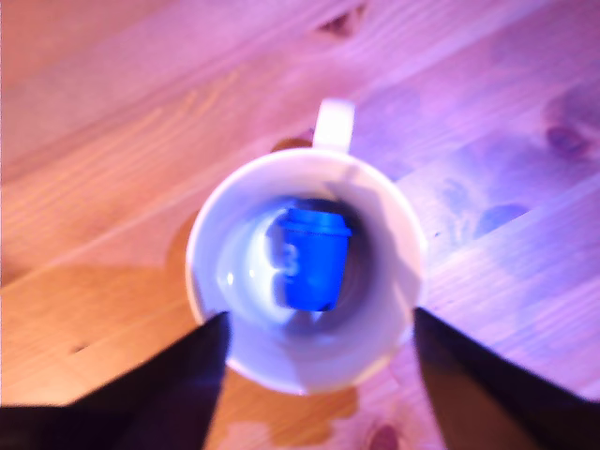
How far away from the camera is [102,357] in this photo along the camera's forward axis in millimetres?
217

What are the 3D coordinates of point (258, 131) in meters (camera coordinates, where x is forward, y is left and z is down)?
(0.225, 0.021, -0.050)

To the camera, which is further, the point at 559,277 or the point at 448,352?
the point at 559,277

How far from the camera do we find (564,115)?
227 millimetres

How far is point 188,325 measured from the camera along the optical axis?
0.218m

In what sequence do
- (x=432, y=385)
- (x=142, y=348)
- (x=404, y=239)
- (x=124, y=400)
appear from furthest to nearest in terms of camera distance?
1. (x=142, y=348)
2. (x=404, y=239)
3. (x=432, y=385)
4. (x=124, y=400)

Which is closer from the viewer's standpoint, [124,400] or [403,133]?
[124,400]

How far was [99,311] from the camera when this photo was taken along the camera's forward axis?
0.218m

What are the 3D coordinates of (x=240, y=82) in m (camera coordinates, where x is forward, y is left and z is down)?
(0.227, 0.031, -0.076)

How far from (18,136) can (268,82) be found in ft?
0.440

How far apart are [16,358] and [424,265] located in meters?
0.206

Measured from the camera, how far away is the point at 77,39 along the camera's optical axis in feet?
0.746

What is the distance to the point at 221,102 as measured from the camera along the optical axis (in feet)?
0.741

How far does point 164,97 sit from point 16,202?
9.4cm

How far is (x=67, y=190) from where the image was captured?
0.730ft

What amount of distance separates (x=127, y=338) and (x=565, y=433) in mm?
201

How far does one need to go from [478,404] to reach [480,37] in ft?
0.674

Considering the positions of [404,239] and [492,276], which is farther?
[492,276]

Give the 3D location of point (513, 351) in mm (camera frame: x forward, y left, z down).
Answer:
(219, -109, 64)

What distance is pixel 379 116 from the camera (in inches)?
8.90

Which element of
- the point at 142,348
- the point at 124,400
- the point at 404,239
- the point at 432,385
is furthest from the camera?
the point at 142,348

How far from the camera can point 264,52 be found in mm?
228

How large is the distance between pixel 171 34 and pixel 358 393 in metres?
0.211
